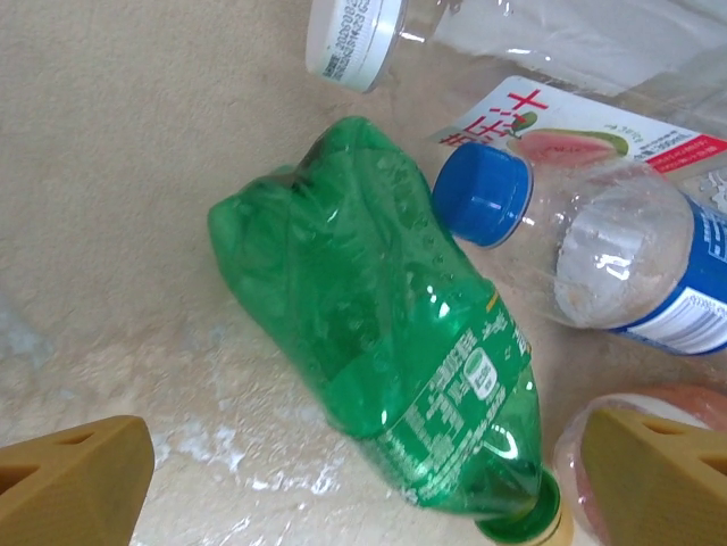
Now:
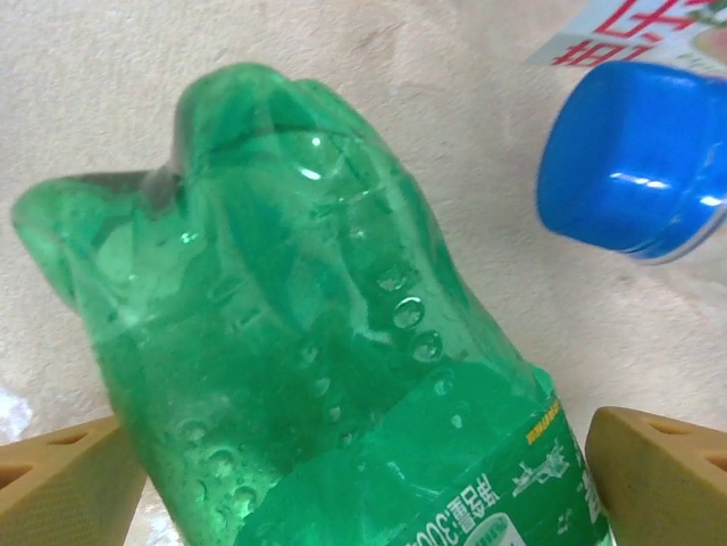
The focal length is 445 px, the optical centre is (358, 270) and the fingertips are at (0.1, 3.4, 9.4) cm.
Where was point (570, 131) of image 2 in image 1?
[451, 176]
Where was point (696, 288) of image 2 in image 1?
[512, 270]
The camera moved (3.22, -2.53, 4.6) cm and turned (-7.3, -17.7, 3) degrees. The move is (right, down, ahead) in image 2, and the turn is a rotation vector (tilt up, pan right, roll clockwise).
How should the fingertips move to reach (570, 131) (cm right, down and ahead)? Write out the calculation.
In image 1: (451, 176)
Lens distortion: small
Corrected for the turn = (451, 176) rotated by (7.3, 17.7, -3) degrees = (609, 89)
Disparity in y = 89 - 131 = -42 px
Pixels from centre = 89 - 270 = -181 px
Depth = (focal length * move down - pixels from centre * move ahead) / disparity = (445 * (-2.53) - (-181) * 4.6) / (-42) = (-1125.85 - (-832.6)) / (-42) = -293.25 / (-42) = 7.0 cm
Right of the camera = (x - centre x) * depth / focal length = (570 - 358) * 7.0 / 445 = 3.3 cm
Down from the camera = (y - centre y) * depth / focal length = (131 - 270) * 7.0 / 445 = -2.2 cm
Offset = (right, down, depth) - fingertips = (3.3, -2.2, 7.0) - (0.1, 3.4, 9.4) = (3.2, -5.6, -2.4) cm
Between the fingers? no
